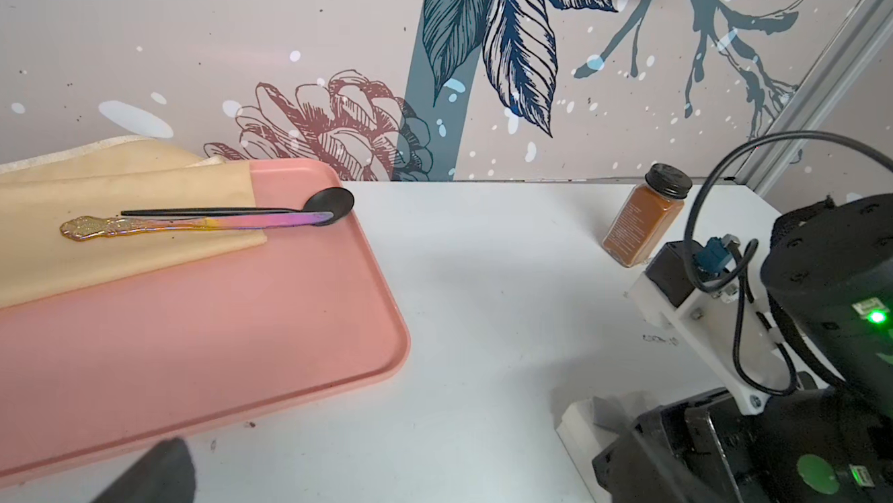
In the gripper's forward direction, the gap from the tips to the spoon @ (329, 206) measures 34.6 centimeters.
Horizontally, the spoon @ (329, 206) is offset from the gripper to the left.
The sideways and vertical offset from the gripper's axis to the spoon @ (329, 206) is 7.1 centimeters to the left and 12.3 centimeters down.
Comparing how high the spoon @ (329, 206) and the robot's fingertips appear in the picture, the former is higher.
